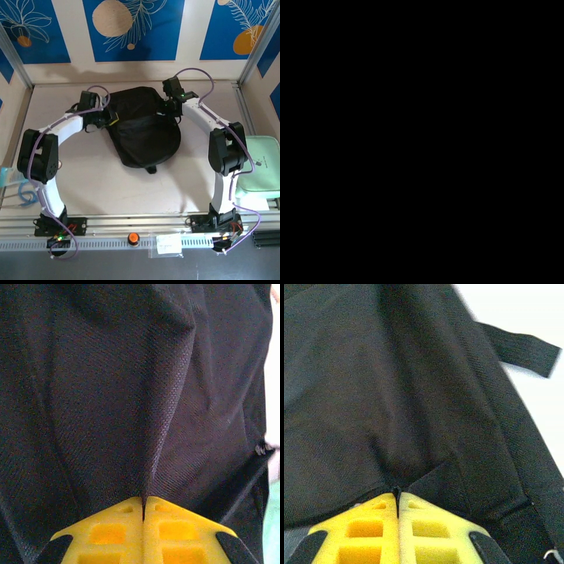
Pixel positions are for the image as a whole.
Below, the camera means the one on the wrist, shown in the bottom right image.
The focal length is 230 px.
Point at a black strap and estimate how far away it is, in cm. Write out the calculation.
Position in the image: (524, 351)
Endpoints: (509, 363), (520, 334)
Size in pixels = √((520 − 509)² + (363 − 334)²) = 31 px
Real size ≈ 2.1 cm
Distance from the camera = focal length × real size ÷ size in pixels = 230 × 2.1 ÷ 31 = 15.6 cm
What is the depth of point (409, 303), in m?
0.155
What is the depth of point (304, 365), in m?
0.174
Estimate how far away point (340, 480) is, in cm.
15.8
